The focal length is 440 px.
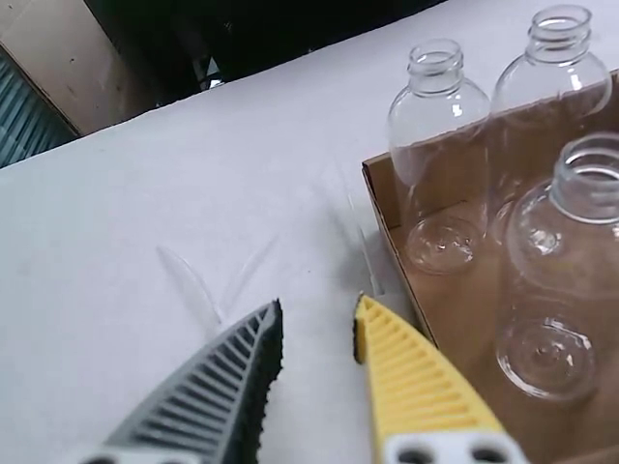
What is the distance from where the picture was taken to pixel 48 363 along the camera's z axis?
0.264 meters

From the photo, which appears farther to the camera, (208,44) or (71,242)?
(208,44)

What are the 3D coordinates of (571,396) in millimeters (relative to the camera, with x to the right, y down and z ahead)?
(105, 66, 175)

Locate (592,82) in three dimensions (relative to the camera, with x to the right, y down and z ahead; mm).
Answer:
(101, -54, 157)

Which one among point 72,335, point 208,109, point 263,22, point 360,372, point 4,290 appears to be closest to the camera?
point 360,372

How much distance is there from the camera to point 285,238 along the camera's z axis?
0.276 meters

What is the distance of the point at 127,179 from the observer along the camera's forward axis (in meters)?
0.369

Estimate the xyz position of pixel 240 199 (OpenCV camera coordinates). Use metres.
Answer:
(-0.050, -0.024, 0.312)

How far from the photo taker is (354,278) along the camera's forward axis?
0.242 meters

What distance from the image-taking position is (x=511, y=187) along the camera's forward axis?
0.702 feet

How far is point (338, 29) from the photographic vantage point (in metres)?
0.542

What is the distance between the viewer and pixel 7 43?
77.4 cm

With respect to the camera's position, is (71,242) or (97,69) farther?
(97,69)

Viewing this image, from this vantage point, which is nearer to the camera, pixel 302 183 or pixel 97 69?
pixel 302 183

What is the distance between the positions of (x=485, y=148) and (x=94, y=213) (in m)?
0.298

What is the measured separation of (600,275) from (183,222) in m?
0.258

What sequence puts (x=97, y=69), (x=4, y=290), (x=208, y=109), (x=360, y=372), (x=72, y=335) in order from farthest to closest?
(x=97, y=69), (x=208, y=109), (x=4, y=290), (x=72, y=335), (x=360, y=372)

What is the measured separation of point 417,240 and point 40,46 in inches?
36.43

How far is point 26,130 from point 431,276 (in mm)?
875

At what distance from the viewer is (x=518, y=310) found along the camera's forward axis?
0.204m

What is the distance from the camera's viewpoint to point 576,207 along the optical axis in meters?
0.112

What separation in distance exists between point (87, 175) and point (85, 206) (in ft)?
0.145
